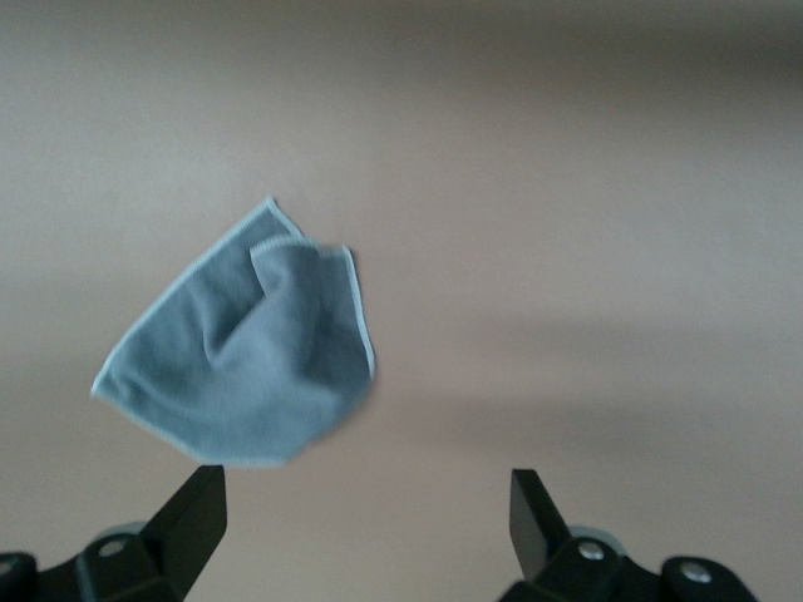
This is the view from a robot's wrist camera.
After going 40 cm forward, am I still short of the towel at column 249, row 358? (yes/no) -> No.
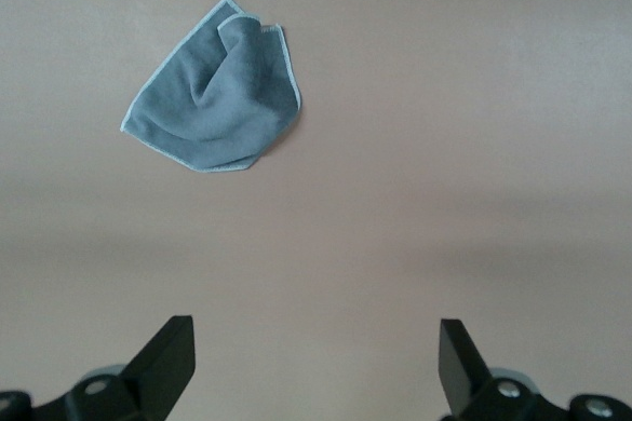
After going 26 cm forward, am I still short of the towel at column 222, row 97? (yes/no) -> Yes.
